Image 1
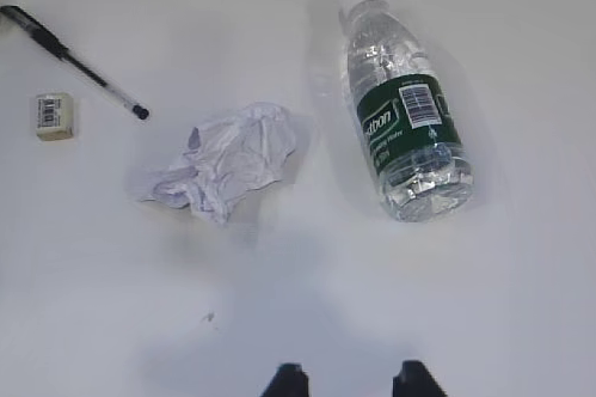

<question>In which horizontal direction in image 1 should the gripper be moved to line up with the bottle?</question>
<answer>right</answer>
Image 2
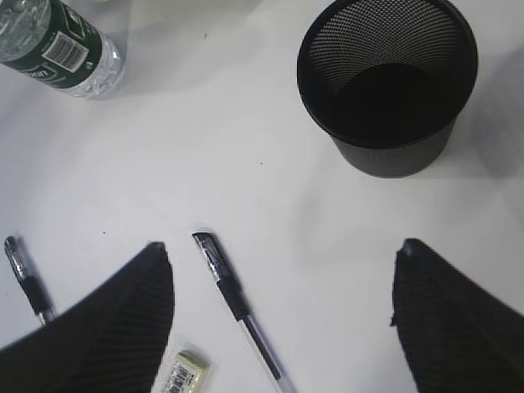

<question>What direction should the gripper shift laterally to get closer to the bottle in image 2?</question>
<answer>left</answer>
